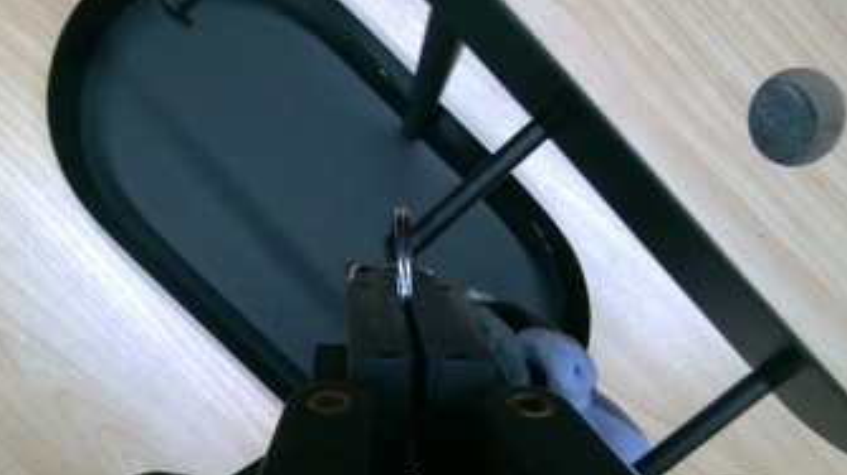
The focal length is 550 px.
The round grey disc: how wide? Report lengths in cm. 5.0
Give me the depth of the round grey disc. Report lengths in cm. 28.5
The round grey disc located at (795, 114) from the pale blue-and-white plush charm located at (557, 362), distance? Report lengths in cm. 25.7
